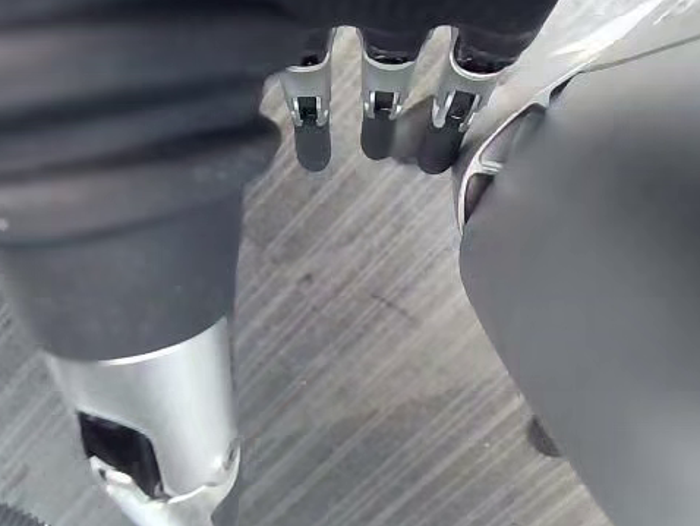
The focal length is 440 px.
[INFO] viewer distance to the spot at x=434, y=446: 649 millimeters
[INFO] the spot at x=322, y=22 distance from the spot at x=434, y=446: 666 millimeters
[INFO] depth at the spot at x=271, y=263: 632 millimeters
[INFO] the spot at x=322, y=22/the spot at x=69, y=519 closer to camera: the spot at x=322, y=22
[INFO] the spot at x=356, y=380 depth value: 644 millimeters
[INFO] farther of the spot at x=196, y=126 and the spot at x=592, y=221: the spot at x=592, y=221
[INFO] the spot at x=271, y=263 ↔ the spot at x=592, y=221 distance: 526 millimeters
